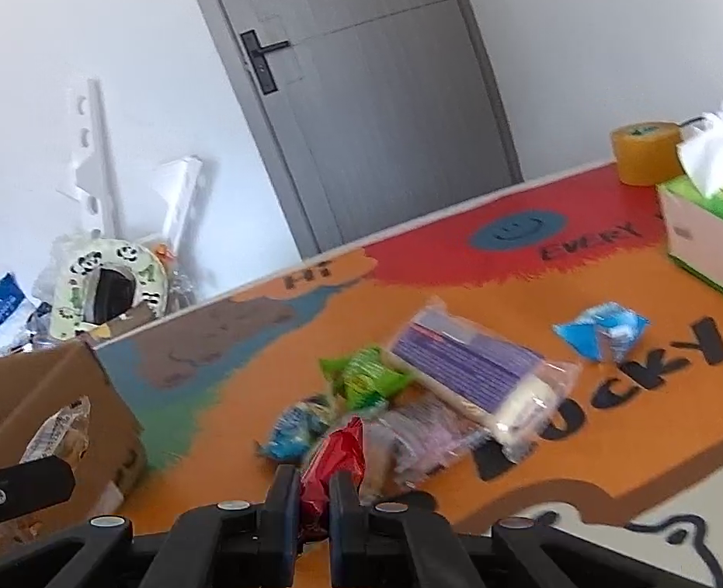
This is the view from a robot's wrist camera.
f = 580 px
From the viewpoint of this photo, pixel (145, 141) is 1.8 metres away.
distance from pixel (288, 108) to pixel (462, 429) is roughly 1.7 metres
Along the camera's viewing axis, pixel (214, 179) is 1.9 metres out.
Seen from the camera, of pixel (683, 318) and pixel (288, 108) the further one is pixel (288, 108).
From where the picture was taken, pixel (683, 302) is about 0.3 metres away.
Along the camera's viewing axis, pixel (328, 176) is 2.0 metres out.
